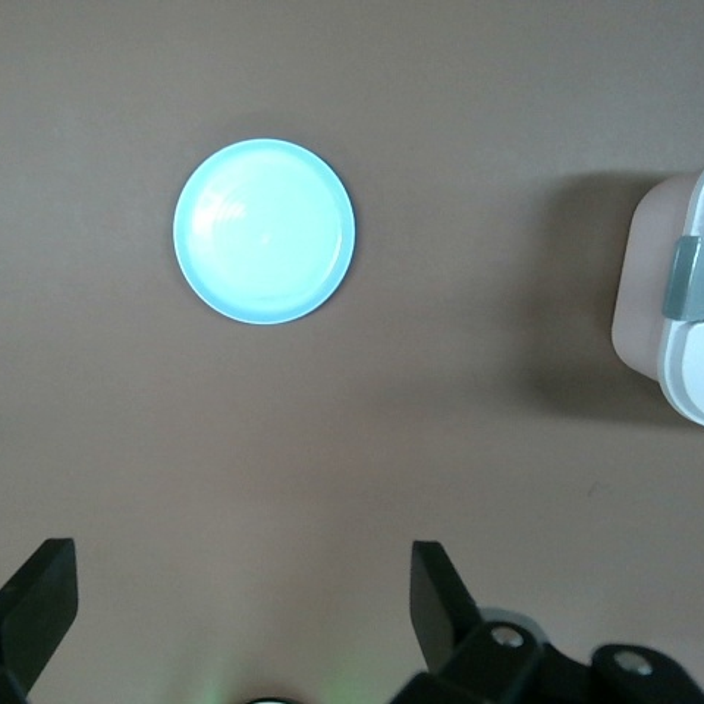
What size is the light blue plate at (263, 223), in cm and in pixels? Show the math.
Actual span: about 18.4 cm
Edges: (264, 140), (264, 323)
Span in pixels = 323 - 140 = 183 px
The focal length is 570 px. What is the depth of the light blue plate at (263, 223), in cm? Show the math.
Distance from the camera = focal length * actual span / span in pixels = 570 * 18.4 / 183 = 57.3 cm
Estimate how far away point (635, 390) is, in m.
0.609
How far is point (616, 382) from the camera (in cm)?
60.8
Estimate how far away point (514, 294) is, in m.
0.596
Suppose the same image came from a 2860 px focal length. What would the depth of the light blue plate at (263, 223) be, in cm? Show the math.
Distance from the camera = focal length * actual span / span in pixels = 2860 * 18.4 / 183 = 287.6 cm
